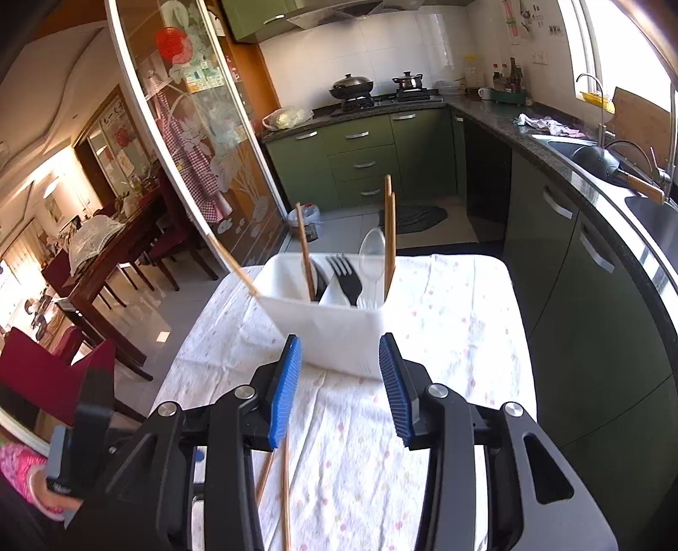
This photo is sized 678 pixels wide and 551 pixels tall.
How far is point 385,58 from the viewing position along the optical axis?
148.1 centimetres

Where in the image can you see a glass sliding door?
(191, 148)

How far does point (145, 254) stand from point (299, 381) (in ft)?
10.32

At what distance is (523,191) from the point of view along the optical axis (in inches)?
25.55

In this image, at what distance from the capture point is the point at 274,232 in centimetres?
180.5

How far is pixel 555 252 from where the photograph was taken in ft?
1.67

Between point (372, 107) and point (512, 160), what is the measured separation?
1.10m

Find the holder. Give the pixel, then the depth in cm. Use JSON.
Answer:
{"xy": [326, 322], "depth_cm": 23.5}

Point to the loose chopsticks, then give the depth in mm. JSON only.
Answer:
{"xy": [286, 488], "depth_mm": 232}

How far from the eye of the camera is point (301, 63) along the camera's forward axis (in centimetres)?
158.1

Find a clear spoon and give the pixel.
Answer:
(372, 254)

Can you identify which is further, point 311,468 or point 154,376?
point 154,376

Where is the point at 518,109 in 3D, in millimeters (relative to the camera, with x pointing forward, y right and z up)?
(915, 973, 911)

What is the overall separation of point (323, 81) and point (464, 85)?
1146mm

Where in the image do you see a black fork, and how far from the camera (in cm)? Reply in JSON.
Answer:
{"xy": [345, 276], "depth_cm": 26.9}

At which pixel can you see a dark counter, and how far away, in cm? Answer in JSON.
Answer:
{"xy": [545, 158], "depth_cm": 46.8}

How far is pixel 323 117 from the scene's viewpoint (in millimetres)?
1574

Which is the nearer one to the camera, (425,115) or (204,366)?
(204,366)

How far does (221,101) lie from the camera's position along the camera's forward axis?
1193mm

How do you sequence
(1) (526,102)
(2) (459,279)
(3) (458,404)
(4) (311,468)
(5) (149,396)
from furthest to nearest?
(5) (149,396) > (1) (526,102) > (2) (459,279) > (4) (311,468) > (3) (458,404)

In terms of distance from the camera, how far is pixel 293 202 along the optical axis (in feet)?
6.51

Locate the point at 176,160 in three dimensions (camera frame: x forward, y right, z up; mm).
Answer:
(926, -724, 538)

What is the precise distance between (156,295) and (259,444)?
2662 mm
